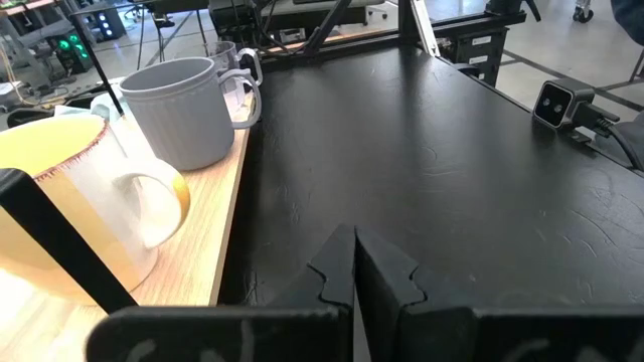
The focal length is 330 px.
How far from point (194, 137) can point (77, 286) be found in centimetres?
16.0

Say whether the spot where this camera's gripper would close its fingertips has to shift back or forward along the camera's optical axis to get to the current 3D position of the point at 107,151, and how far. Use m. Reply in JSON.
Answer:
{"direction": "forward", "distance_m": 0.073}

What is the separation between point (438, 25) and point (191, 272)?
0.745 m

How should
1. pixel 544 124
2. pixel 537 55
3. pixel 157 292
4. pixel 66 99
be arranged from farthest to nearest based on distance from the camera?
1. pixel 537 55
2. pixel 66 99
3. pixel 544 124
4. pixel 157 292

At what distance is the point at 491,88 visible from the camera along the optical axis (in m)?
0.481

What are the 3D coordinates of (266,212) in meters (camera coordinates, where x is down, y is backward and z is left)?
(0.029, -0.328, 0.059)

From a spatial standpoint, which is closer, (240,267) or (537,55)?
(240,267)

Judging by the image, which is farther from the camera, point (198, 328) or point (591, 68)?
point (591, 68)

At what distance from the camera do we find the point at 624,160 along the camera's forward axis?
0.327 m

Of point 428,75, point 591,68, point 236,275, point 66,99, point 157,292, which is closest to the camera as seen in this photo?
point 157,292

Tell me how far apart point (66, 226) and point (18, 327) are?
7.18 inches

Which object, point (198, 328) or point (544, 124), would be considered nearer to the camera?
point (198, 328)

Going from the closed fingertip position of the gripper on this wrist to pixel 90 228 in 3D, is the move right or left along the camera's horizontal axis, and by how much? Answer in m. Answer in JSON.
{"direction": "left", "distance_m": 0.139}

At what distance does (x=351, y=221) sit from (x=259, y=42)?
22.50 inches

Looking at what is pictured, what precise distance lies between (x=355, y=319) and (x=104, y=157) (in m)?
0.188

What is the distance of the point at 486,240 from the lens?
0.267m

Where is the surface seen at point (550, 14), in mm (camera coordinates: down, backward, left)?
(-1830, -3474, -2439)

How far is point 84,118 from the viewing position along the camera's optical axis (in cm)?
20.2

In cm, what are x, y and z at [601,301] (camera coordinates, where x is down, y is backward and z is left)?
(7.8, -21.6, -18.5)

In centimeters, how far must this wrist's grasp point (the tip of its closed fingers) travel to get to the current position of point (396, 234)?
18.4

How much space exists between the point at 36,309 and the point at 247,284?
14.2cm

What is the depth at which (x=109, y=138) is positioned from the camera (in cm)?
18.9

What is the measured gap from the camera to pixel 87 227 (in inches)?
6.94

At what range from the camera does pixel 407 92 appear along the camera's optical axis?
0.513 meters

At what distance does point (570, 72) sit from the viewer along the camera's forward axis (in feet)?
7.601

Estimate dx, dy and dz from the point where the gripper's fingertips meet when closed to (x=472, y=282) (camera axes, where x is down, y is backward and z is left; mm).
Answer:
(53, -130, -99)

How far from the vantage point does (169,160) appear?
32.0 centimetres
